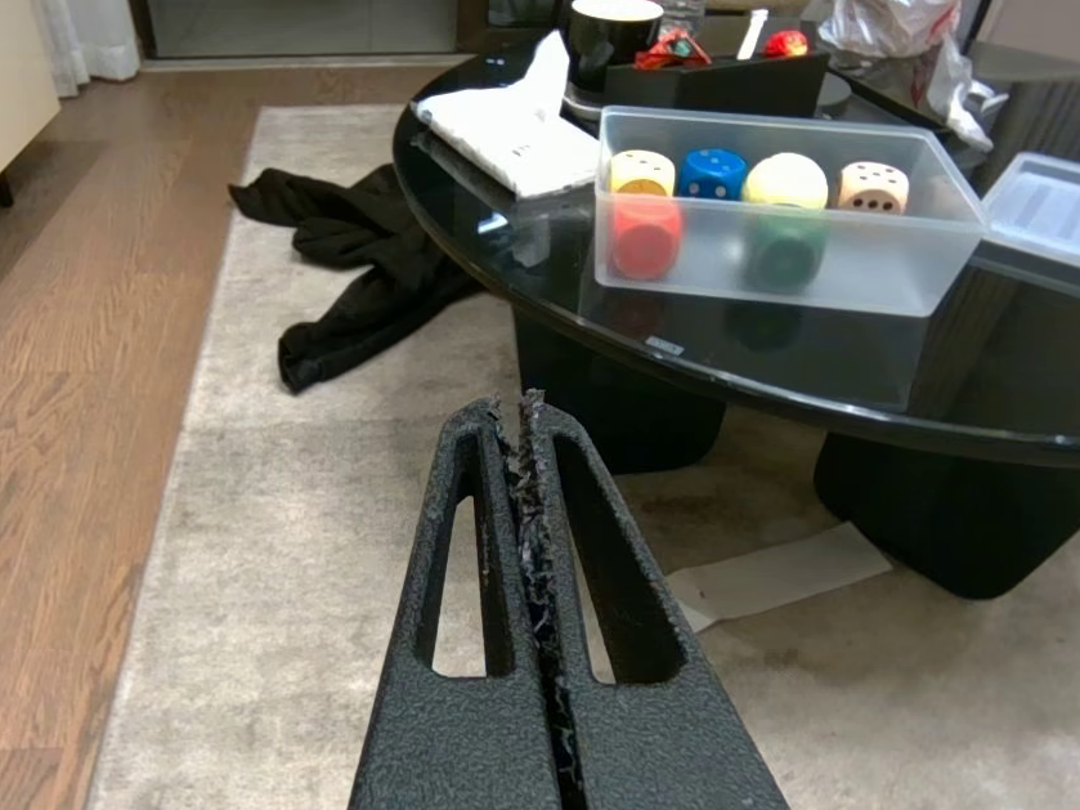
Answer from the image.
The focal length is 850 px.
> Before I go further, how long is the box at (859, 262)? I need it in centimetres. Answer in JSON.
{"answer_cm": 24.6}
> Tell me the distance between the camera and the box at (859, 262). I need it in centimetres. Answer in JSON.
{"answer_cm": 57.0}
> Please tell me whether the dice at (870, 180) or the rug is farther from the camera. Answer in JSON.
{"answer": "rug"}
